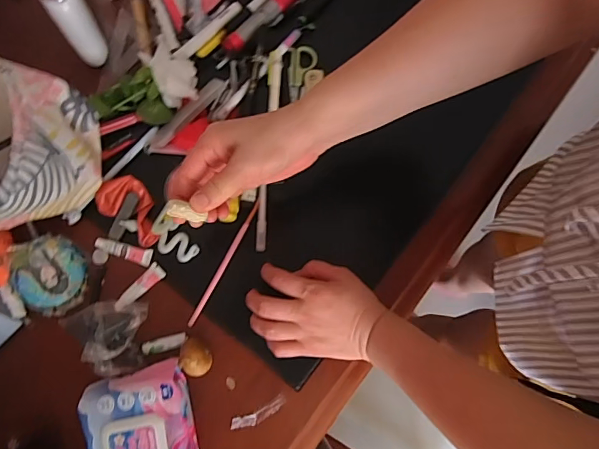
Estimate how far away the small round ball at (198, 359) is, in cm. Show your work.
Edge pixels: (194, 337), (194, 377)
Physical span ≈ 4.3 cm
Span in pixels = 377 - 337 = 40 px
Focal length ≈ 440 px
Depth = focal length × physical span / span in pixels = 440 × 4.3 / 40 = 47.3 cm
